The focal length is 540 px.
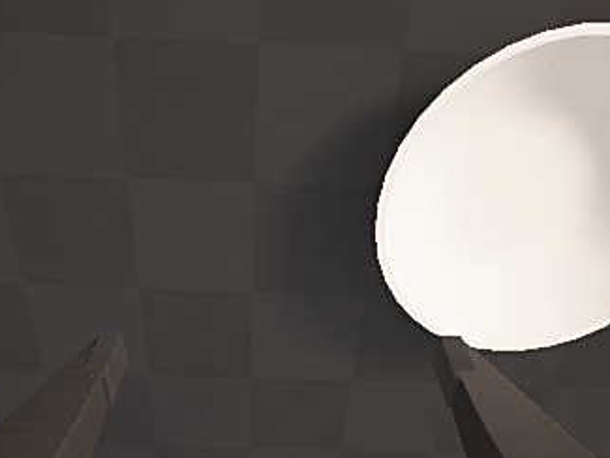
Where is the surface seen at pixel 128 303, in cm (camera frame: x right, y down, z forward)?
(-8.0, 3.4, 23.6)

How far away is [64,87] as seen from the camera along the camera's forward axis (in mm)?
197

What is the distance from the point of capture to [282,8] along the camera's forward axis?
192mm

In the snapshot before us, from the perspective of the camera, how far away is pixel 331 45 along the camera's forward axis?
19.8 cm

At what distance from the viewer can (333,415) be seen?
10.72 inches

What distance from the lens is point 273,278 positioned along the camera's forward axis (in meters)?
0.23

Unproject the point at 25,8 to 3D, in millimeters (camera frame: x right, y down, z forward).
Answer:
(-93, -72, 186)

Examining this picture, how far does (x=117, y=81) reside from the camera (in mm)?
197

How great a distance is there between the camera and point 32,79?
19.5 centimetres

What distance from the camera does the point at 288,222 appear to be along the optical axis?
225mm
